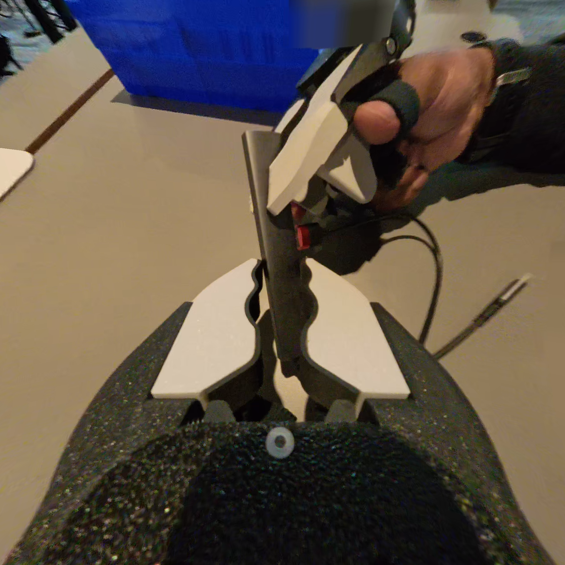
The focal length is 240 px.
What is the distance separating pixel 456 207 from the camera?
0.712 feet

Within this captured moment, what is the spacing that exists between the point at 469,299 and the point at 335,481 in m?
0.19

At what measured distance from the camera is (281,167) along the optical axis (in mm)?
118

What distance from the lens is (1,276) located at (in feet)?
0.70

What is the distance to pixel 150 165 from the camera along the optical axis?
0.27 meters

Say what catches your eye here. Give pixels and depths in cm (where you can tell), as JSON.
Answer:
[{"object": "red usb plug", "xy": [303, 238], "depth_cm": 13.8}, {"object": "blue bin", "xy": [196, 46], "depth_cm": 25.4}, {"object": "silver plug", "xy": [501, 302], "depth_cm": 17.5}, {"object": "tan table", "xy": [122, 229], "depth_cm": 23.1}, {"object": "slim dark grey usb hub", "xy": [283, 305], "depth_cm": 13.6}, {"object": "black cable", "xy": [439, 274]}]

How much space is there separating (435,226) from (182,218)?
0.23 meters

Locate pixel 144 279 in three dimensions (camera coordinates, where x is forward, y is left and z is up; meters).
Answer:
(0.204, 0.119, 0.002)

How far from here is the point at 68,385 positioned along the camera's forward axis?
0.556 ft

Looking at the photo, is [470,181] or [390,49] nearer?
[390,49]

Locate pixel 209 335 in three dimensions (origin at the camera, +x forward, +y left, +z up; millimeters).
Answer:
(80, 25, -18)

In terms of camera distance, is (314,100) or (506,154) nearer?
(314,100)

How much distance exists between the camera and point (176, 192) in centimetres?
24.9

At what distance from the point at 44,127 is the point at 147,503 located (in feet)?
1.54

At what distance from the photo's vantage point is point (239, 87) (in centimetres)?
28.2

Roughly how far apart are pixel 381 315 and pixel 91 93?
0.51 meters

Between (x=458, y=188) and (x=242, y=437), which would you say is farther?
(x=458, y=188)

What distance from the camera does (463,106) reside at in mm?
152
